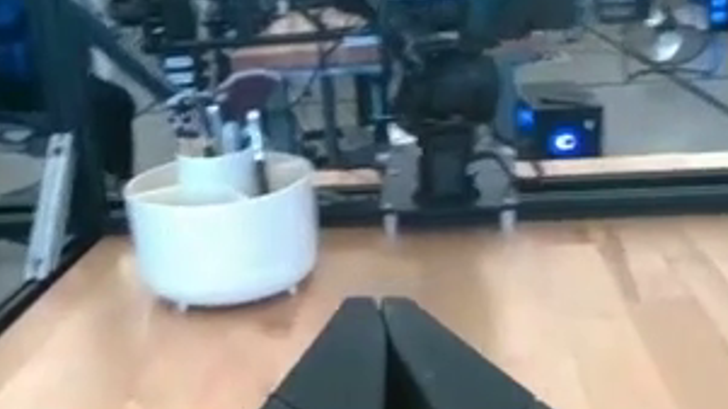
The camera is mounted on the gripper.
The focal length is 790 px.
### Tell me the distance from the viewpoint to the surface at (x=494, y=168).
About 773 millimeters

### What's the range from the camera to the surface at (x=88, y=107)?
About 734 millimeters

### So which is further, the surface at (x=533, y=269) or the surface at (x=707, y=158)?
The surface at (x=707, y=158)

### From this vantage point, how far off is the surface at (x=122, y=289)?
About 659 millimeters

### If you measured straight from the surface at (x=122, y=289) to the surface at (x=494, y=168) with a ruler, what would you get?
About 366 millimeters

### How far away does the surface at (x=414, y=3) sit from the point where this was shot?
About 540 millimeters

